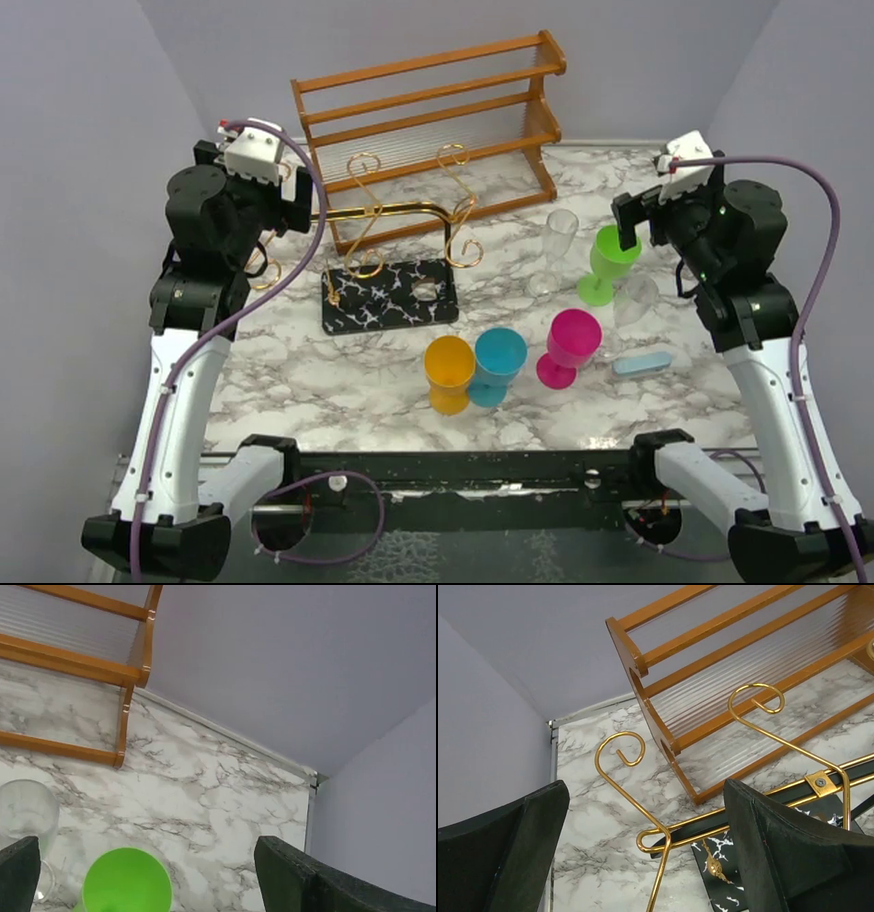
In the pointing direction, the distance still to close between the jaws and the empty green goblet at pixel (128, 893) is 88 millimetres.
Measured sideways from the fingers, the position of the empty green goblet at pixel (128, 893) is 31 millimetres left.
